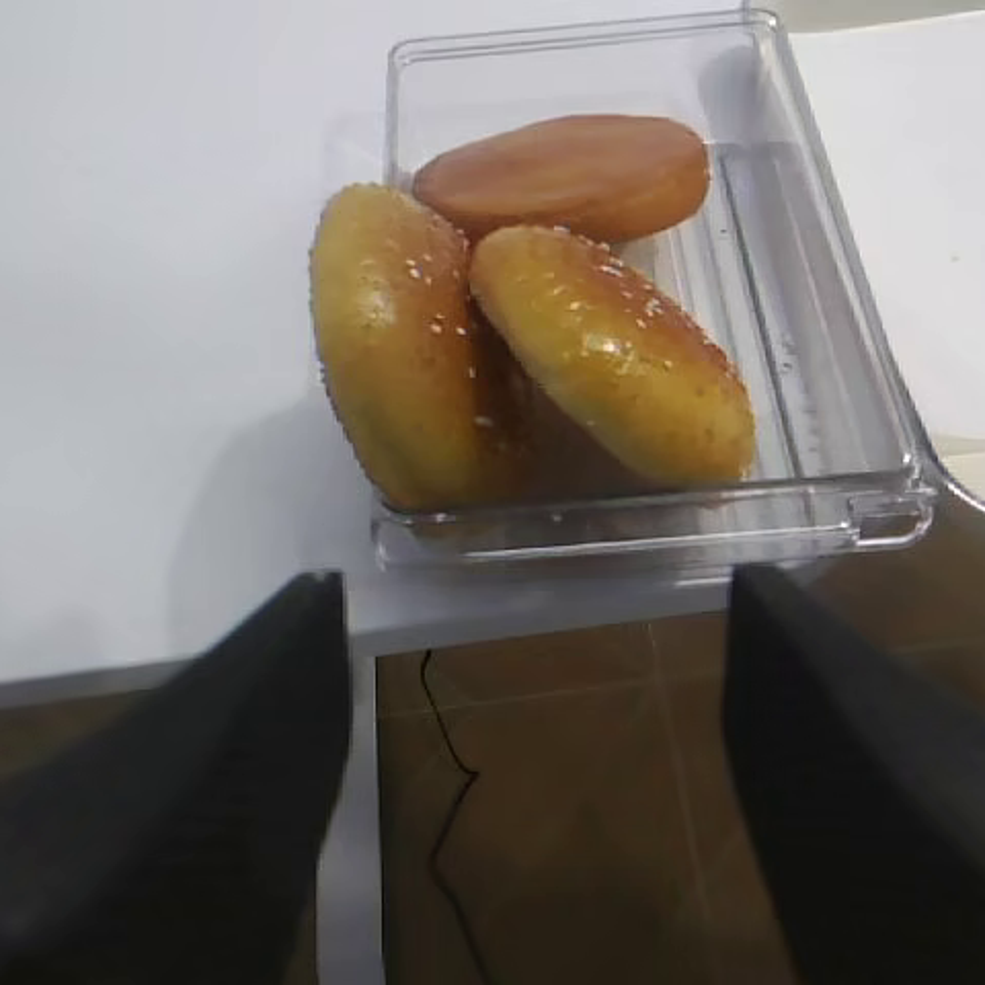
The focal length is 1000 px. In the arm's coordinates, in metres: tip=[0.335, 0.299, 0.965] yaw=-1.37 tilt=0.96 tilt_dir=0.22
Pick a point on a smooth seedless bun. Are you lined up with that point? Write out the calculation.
Smooth seedless bun: pixel (561, 173)
Where the gripper would land if it went straight down: (543, 893)
Offset right in the picture ≈ 0.010 m
Offset up in the picture ≈ 0.197 m
Picture right, in the arm's axes = (cos(yaw), sin(yaw)) = (cos(-1.37), sin(-1.37)) = (0.199, -0.980)
Picture up, in the arm's axes = (-sin(yaw), cos(yaw)) = (0.980, 0.199)
Move = offset right · picture right + offset up · picture up = 0.010 · (0.199, -0.980) + 0.197 · (0.980, 0.199) = (0.195, 0.029) m
Goal = tip + move = (0.335, 0.299) + (0.195, 0.029) = (0.530, 0.328) m
Distance to move = √(0.195² + 0.029²) = 0.197 m
Lined up (within 0.02 m)? 0.197 ≥ 0.02, so no
